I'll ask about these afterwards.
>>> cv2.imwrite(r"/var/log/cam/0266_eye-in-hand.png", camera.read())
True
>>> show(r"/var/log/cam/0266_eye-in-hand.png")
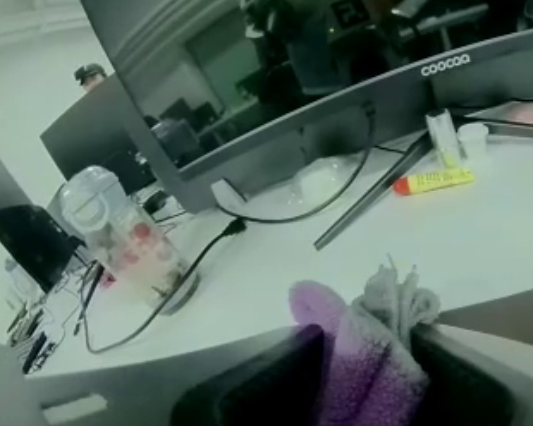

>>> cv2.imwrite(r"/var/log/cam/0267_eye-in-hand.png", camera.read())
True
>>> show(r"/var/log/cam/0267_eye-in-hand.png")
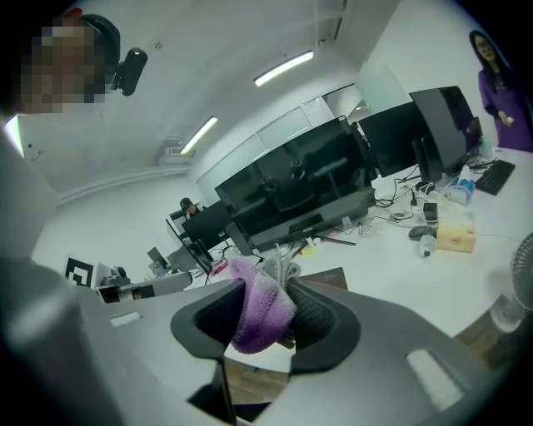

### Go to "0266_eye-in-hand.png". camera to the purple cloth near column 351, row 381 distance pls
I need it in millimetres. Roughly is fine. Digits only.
82

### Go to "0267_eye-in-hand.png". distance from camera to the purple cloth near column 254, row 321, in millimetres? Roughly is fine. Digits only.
79

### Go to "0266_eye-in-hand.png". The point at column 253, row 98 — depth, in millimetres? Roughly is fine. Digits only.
241

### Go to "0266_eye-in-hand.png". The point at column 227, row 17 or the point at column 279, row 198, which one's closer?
point at column 227, row 17

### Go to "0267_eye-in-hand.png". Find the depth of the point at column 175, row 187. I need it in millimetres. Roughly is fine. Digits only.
3317

